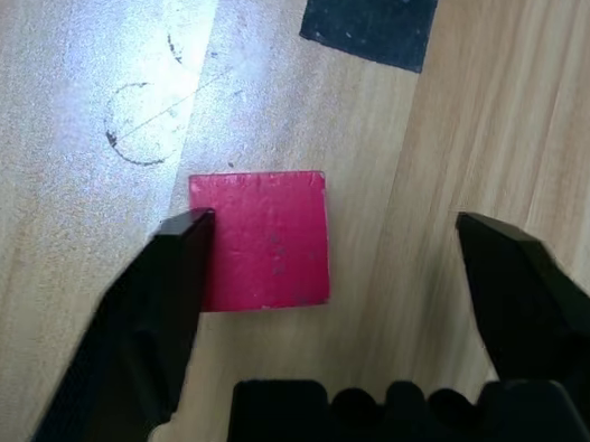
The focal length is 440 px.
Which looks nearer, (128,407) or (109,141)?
(128,407)

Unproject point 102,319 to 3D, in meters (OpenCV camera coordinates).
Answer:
(-0.035, 0.018, 0.081)

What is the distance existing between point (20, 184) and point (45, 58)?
0.04 metres

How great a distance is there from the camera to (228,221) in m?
0.14

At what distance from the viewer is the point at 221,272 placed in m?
0.14

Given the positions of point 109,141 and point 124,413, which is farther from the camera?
point 109,141

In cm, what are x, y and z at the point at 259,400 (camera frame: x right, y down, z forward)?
(-0.5, 2.5, 6.3)

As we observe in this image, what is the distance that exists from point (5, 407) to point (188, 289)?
105 millimetres

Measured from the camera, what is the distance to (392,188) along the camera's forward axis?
16.1cm

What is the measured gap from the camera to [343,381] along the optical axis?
0.17m

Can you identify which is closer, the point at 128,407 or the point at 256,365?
the point at 128,407

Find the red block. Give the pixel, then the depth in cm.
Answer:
(265,240), 13.7 cm

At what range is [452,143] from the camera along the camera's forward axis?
16.2 centimetres

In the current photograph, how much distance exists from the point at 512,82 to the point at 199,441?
17.6cm

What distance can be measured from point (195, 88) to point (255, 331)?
9.0cm

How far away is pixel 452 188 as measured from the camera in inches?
6.41

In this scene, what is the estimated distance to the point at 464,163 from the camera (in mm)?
163

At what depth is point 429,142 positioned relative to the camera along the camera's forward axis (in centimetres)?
16.2
